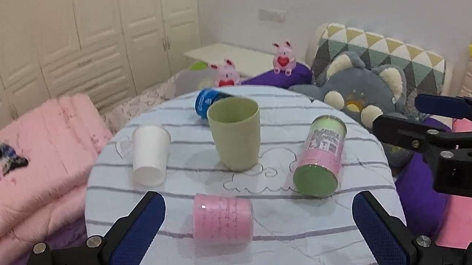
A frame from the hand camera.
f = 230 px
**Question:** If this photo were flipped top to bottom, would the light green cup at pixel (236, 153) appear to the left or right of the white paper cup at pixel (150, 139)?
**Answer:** right

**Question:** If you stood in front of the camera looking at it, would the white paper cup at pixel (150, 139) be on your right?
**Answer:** yes

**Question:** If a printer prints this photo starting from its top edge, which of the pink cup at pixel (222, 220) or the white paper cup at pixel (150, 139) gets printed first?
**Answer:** the white paper cup

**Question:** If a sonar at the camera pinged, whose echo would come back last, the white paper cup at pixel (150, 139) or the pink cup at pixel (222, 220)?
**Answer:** the white paper cup

